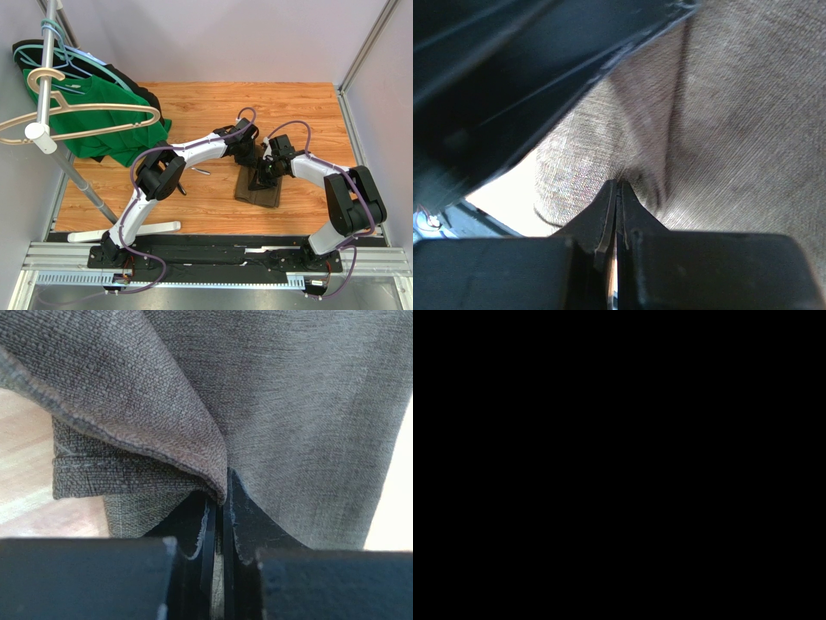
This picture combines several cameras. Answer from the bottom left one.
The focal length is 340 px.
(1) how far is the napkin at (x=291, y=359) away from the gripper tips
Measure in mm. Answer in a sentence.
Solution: Measured from the fingertips, the napkin at (x=291, y=359) is 61 mm away.
